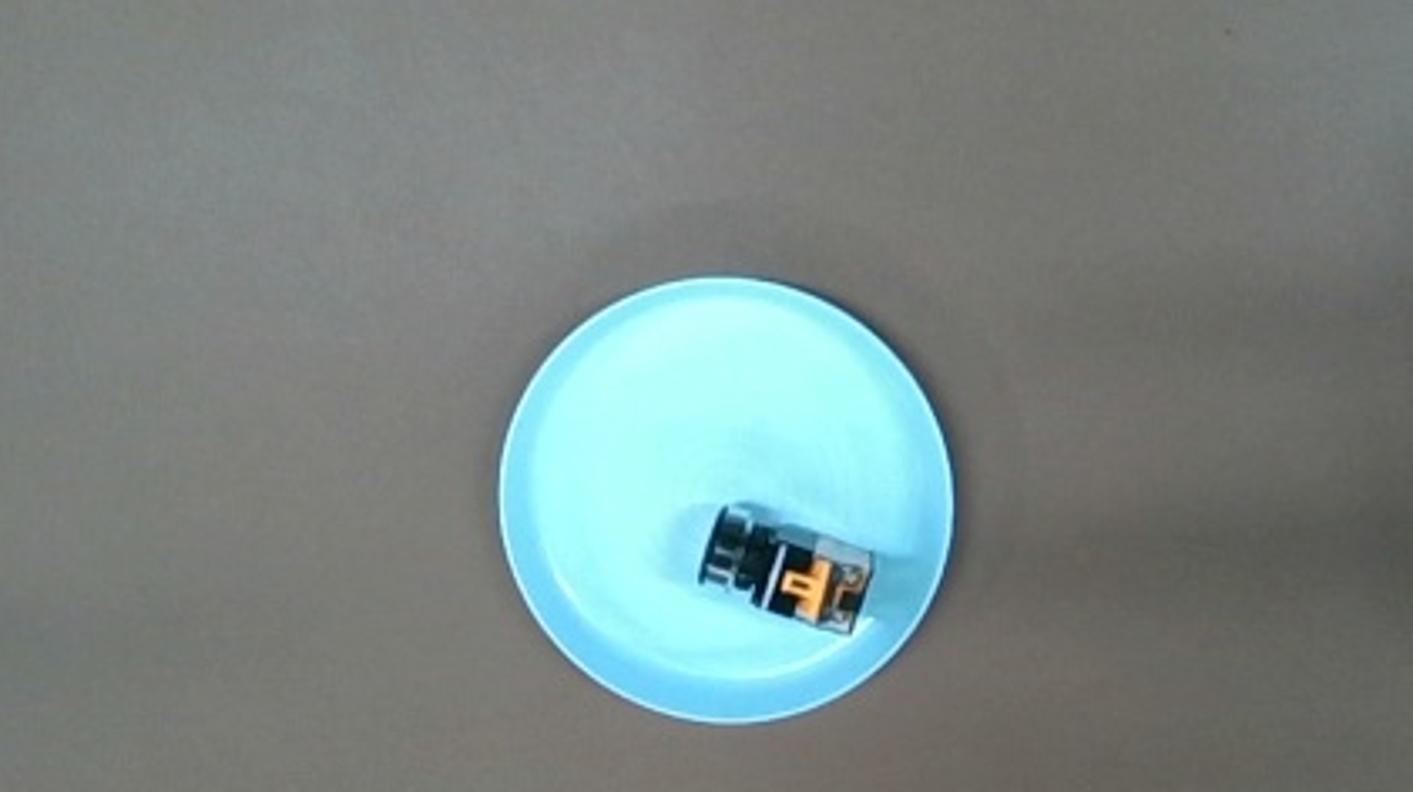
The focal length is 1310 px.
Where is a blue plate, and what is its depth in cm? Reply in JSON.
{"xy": [706, 394], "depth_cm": 53.4}
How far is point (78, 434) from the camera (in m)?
0.561
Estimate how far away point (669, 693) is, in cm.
55.4
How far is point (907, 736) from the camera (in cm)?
56.3
